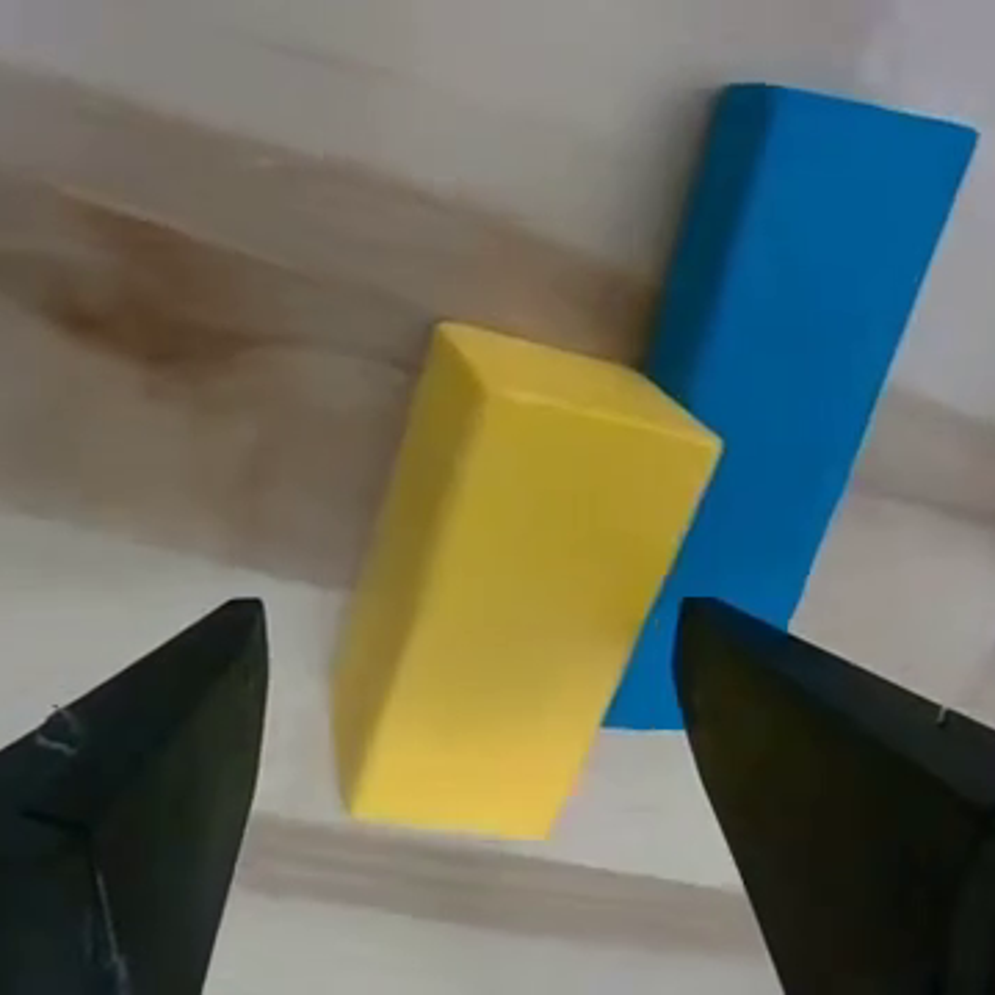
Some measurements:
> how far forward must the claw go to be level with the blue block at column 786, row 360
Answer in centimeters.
The blue block at column 786, row 360: 2.0 centimeters.
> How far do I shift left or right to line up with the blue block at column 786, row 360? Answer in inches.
Close to 1.5 inches right.
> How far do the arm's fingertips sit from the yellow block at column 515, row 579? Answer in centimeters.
I'd put it at 0.8 centimeters.
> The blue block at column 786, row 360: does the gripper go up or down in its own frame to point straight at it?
Shift up.
